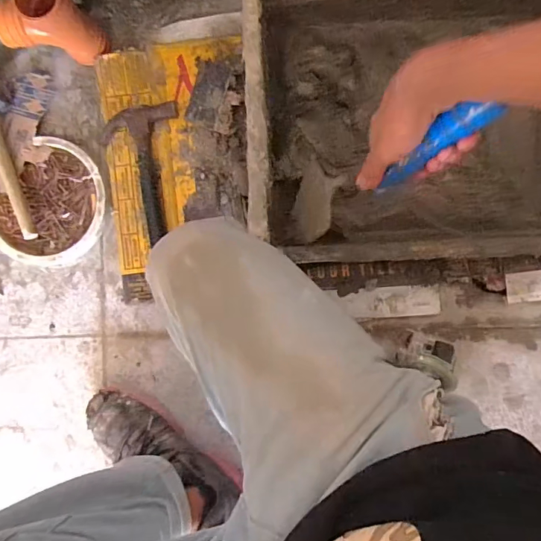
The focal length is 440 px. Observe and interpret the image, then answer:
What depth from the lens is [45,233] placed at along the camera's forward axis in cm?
69.2

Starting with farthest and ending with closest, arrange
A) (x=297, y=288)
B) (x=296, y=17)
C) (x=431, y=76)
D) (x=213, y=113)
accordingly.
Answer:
(x=213, y=113) > (x=296, y=17) > (x=297, y=288) > (x=431, y=76)

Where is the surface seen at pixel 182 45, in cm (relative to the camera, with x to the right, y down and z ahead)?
(-13.9, -35.9, 67.4)

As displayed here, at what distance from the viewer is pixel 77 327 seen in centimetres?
71.6

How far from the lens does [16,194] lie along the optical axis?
2.220 ft

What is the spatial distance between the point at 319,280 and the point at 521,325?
31.7 centimetres

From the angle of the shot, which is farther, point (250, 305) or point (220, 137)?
point (220, 137)

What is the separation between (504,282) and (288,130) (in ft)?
1.310

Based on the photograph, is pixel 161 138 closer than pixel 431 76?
No

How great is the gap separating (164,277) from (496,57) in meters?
0.372

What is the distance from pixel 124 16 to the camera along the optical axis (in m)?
0.673

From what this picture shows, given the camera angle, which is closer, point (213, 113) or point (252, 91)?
point (252, 91)

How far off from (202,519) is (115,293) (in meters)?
0.351

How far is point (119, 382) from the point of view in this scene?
2.341 ft

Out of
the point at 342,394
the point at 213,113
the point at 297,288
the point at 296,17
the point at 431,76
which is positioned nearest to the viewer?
the point at 431,76

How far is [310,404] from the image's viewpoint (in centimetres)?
40.5

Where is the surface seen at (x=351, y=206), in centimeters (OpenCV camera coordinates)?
(11.3, -9.1, 60.2)

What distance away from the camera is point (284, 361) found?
0.417 metres

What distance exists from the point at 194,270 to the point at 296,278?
0.373ft

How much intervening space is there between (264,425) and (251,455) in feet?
0.101

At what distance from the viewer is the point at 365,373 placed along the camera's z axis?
423 millimetres

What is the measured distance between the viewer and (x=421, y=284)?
2.194 ft

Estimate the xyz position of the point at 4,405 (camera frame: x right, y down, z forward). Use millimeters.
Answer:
(-437, 220, 739)
